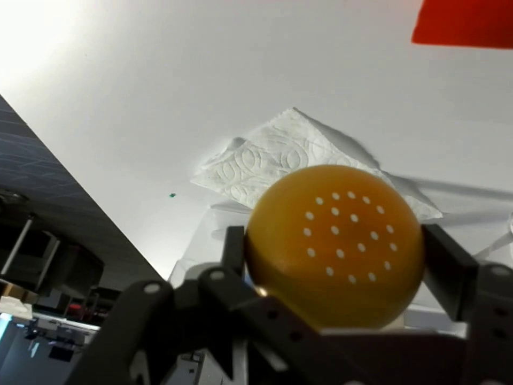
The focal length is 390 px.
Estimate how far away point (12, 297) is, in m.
3.768
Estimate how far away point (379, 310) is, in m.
0.131
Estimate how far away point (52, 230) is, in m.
3.678
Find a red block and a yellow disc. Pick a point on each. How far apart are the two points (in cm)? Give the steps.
Red block: at (468, 23), depth: about 14.7 cm
Yellow disc: at (335, 250), depth: about 13.3 cm
Difference across the image: about 9.9 cm
Depth difference = 14.7 - 13.3 = 1.4 cm
Distance = sqrt(difference across the image^2 + depth difference^2) = sqrt(9.9^2 + 1.4^2) = 10.0 cm
